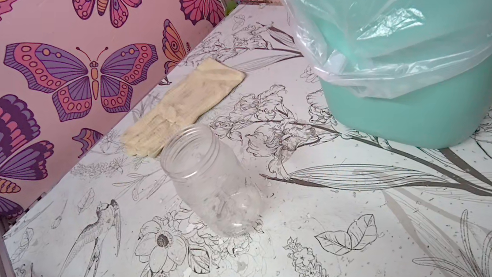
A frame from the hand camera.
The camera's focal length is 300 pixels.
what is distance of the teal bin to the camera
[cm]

30.0 cm.

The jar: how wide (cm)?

6.8 cm.

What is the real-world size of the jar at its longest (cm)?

13.5 cm.

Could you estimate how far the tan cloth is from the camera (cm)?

59.0 cm.

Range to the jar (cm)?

30.1 cm.

